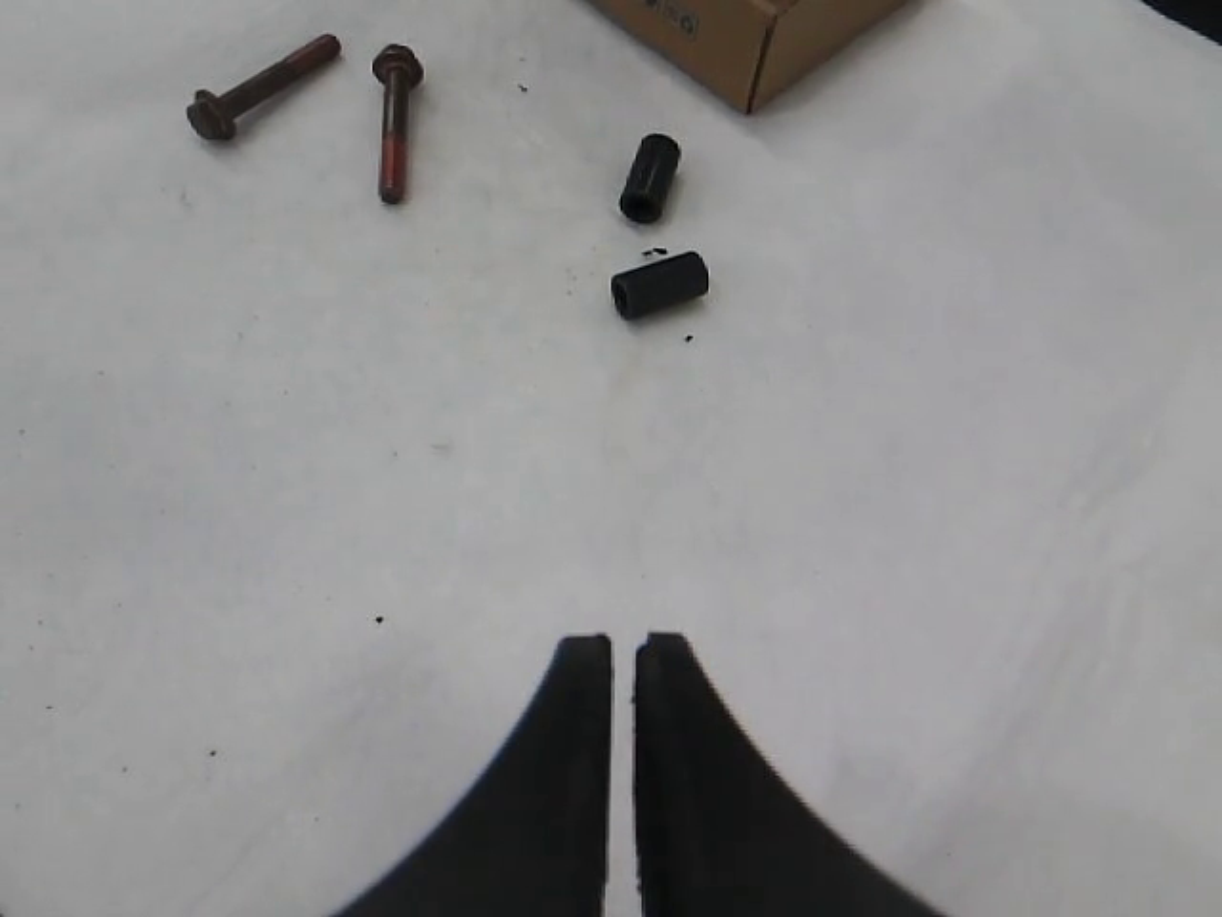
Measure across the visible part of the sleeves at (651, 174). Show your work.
Actual span ≈ 3.9 cm
Edge pixels: (635, 222), (665, 133)
Apparent span = √((665 - 635)² + (222 - 133)²) = 94 px
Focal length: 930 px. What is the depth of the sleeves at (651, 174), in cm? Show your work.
Distance from the camera = focal length · actual span / apparent span = 930 · 3.9 / 94 = 38.6 cm
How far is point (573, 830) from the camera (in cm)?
7.1
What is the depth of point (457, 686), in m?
0.284
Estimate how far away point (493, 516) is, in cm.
31.2
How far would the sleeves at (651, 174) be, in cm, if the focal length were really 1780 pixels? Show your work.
Distance from the camera = focal length · actual span / apparent span = 1780 · 3.9 / 94 = 73.9 cm
